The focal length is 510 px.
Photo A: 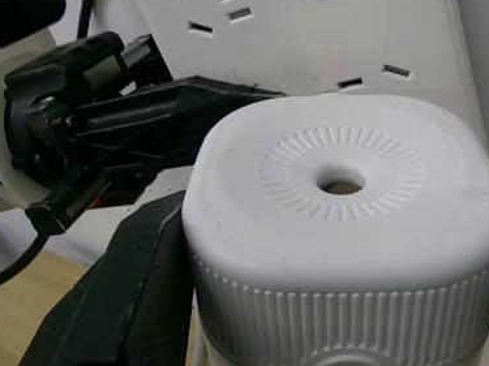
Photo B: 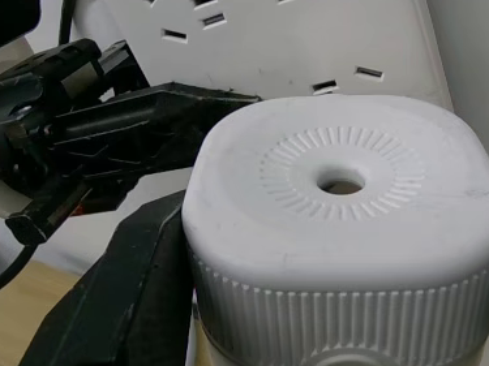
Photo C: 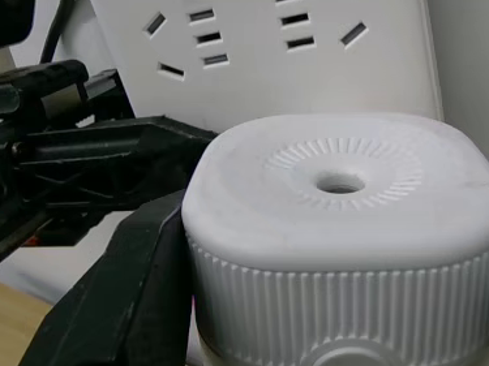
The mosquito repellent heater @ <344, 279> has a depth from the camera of 7.1 centimetres.
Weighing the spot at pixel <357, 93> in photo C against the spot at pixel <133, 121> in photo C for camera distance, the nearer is the spot at pixel <357, 93> in photo C.
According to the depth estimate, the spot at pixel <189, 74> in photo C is 14.1 centimetres from the camera.
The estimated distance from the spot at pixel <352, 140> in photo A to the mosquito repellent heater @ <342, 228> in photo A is 2.9 centimetres.
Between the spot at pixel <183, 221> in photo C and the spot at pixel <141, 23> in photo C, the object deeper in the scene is the spot at pixel <141, 23> in photo C.
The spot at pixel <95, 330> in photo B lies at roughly 6.5 centimetres from the camera.
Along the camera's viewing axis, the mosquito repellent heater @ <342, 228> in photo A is 7.8 centimetres out.
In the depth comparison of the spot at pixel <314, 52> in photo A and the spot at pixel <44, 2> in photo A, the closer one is the spot at pixel <314, 52> in photo A.
